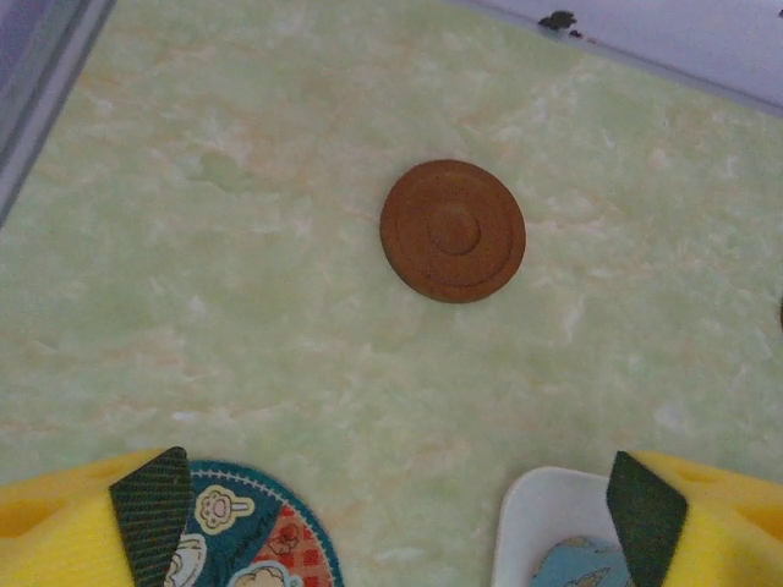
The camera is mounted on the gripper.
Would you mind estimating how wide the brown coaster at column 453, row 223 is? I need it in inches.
4.3 inches
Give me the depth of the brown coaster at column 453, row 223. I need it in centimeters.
35.5 centimeters
